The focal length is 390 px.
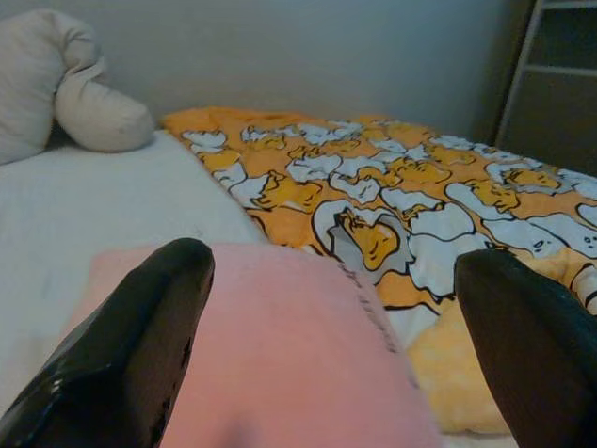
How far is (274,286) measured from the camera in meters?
0.279

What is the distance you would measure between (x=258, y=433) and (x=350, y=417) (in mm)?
47

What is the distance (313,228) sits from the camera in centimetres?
57.0

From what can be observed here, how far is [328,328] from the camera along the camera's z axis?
0.246m

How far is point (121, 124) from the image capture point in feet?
2.982

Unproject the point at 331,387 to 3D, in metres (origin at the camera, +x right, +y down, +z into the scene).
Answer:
(0.018, 0.089, 0.208)

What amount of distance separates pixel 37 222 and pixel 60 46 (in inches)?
19.53

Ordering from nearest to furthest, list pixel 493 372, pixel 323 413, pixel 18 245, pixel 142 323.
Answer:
pixel 142 323 → pixel 493 372 → pixel 323 413 → pixel 18 245

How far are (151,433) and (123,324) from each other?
0.021 m

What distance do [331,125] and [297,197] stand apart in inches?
24.78

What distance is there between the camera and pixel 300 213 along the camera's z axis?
624mm

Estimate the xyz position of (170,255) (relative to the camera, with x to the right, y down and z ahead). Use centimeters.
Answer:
(-3.0, 0.7, 9.1)

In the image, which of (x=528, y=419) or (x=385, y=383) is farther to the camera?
(x=385, y=383)

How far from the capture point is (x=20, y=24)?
33.17 inches

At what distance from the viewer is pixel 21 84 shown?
84.0 cm

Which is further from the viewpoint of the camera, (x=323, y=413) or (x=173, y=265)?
(x=323, y=413)

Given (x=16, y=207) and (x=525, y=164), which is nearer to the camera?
(x=16, y=207)

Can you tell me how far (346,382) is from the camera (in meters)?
0.211

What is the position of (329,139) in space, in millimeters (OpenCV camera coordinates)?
(87, -236, 1088)

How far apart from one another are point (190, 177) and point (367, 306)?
0.602 m

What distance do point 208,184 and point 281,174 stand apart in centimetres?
14.9

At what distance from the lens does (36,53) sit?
2.770 feet

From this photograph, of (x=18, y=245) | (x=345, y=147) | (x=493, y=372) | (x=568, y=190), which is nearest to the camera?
(x=493, y=372)
